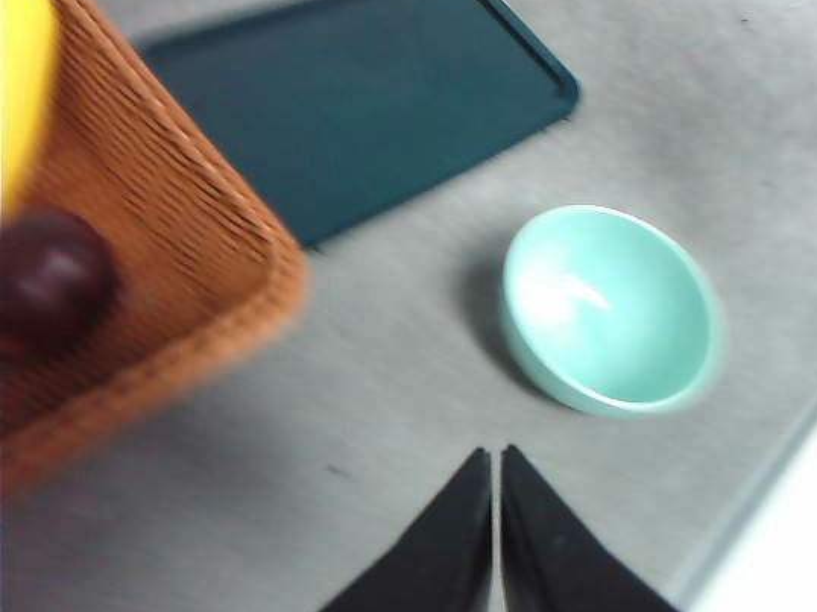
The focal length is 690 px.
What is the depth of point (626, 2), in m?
0.592
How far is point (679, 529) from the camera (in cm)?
37.2
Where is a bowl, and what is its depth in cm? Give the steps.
Position in the image: (611, 309)
Edge pixels: (501, 310), (716, 310)
Apparent span = 716 - 501 = 215 px
Actual span ≈ 12.0 cm
Depth = focal length * actual span / apparent span = 690 * 12.0 / 215 = 38.5 cm
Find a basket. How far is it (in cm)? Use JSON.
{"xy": [166, 263], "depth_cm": 34.4}
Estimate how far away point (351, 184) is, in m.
0.408
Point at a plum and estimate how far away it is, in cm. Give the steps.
Position in the image: (49, 283)
Edge pixels: (59, 213), (59, 351)
Apparent span = 351 - 213 = 138 px
Actual span ≈ 5.6 cm
Depth = focal length * actual span / apparent span = 690 * 5.6 / 138 = 28.0 cm
